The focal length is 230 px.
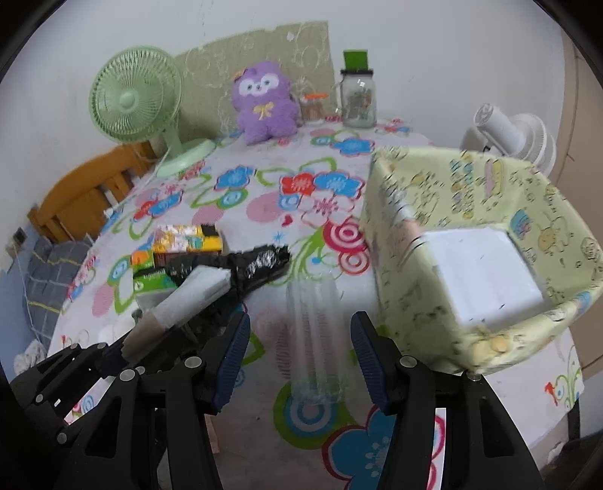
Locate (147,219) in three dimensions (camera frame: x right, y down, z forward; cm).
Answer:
(-26.8, -6.7, 34.1)

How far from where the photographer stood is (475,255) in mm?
188

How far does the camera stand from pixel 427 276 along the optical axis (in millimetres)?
85

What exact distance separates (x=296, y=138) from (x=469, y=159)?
0.379 m

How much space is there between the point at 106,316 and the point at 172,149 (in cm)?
42.2

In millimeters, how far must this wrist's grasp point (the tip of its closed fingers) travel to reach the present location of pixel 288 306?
70

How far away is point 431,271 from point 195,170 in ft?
1.591

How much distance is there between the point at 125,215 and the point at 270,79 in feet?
1.416

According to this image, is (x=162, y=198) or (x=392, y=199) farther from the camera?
(x=162, y=198)

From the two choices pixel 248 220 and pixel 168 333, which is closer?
pixel 168 333

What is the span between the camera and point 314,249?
23.6cm

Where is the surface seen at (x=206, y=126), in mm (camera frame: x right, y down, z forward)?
(-266, -374, 546)

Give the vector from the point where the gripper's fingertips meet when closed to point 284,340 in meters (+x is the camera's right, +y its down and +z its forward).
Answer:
(-0.013, 0.030, 0.049)

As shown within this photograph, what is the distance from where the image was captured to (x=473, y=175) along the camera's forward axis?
0.522ft

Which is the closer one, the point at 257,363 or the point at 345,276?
the point at 257,363

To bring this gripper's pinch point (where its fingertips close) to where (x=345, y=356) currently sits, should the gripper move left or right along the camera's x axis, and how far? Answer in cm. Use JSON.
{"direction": "right", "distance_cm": 3.3}

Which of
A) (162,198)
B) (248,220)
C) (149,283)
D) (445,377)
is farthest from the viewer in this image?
(162,198)

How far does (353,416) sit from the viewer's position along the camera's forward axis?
0.131 metres

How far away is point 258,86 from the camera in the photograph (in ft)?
1.336

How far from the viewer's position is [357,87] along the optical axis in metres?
0.380

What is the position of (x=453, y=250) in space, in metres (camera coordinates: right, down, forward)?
(0.155, -0.007, 0.196)

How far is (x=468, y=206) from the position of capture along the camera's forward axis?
0.183 meters

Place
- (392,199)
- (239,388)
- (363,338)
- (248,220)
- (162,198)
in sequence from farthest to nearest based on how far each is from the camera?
(162,198) → (248,220) → (239,388) → (392,199) → (363,338)

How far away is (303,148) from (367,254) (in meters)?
0.284

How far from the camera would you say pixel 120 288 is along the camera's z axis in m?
0.245

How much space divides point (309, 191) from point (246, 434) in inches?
11.26

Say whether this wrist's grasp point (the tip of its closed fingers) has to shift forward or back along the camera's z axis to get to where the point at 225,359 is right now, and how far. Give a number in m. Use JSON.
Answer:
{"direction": "back", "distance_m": 0.050}
